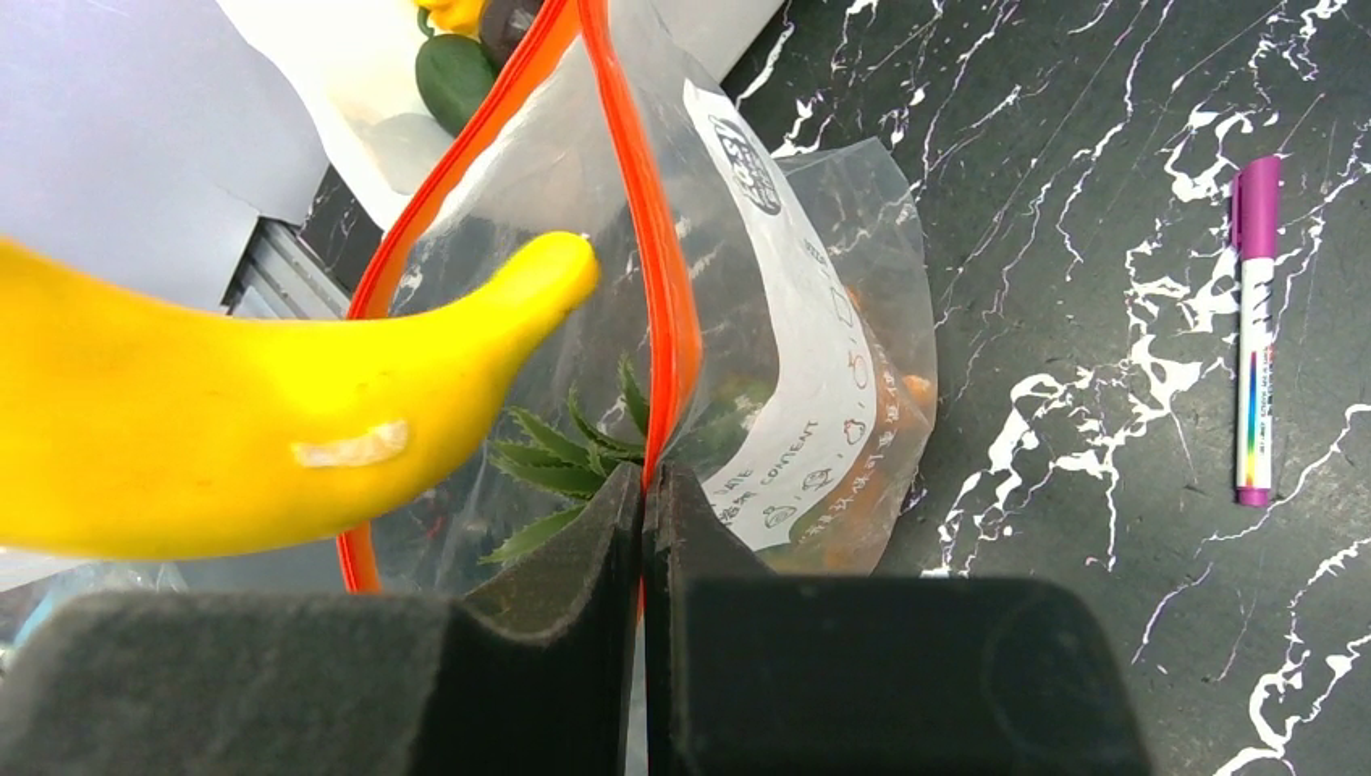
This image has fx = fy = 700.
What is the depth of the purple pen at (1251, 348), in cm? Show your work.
Real size ≈ 13.9 cm
Edge pixels: (1247, 504), (1256, 160)
Size in the image = √((1256 - 1247)² + (504 - 160)²) = 344 px
Distance = focal length × real size / size in the image = 700 × 13.9 / 344 = 28.3 cm
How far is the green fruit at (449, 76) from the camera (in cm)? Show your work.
Real size ≈ 5.2 cm
Edge pixels: (428, 108), (473, 41)
Size in the image = √((473 - 428)² + (108 - 41)²) = 81 px
Distance = focal length × real size / size in the image = 700 × 5.2 / 81 = 44.9 cm
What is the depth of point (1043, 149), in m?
0.330
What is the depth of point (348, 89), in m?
0.411
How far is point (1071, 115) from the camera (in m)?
0.325
